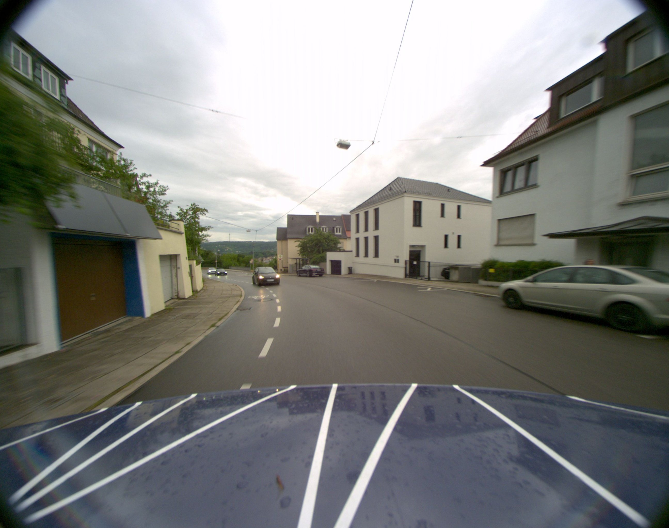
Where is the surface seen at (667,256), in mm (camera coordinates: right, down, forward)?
(10306, -323, 7298)

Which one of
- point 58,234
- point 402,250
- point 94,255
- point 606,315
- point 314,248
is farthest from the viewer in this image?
point 314,248

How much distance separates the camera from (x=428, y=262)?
22030 mm

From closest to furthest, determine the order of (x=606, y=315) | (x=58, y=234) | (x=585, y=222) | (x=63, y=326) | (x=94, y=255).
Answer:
(x=58, y=234)
(x=63, y=326)
(x=606, y=315)
(x=94, y=255)
(x=585, y=222)

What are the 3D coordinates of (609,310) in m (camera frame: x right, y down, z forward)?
(6.23, 0.98, 5.34)

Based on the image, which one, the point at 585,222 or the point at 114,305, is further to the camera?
the point at 585,222

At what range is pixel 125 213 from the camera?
247 inches

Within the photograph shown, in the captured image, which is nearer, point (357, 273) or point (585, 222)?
point (585, 222)

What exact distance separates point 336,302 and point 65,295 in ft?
24.8

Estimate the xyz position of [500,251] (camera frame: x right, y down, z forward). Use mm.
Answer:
(10082, -906, 14386)

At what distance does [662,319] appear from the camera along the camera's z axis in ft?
15.1

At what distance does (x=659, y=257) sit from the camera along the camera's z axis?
24.5 feet

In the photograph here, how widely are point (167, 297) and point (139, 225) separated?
4.75 meters

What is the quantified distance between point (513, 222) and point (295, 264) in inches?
1332

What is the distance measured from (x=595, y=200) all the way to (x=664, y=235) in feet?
11.6

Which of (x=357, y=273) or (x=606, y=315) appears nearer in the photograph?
(x=606, y=315)

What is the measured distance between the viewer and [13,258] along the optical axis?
3.98 m

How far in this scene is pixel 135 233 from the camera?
6.35 metres

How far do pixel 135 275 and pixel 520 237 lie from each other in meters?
17.6

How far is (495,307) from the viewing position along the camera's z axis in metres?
8.63

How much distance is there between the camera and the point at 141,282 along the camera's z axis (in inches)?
284

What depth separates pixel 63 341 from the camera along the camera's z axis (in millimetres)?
4991

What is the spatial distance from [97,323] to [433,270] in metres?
22.5
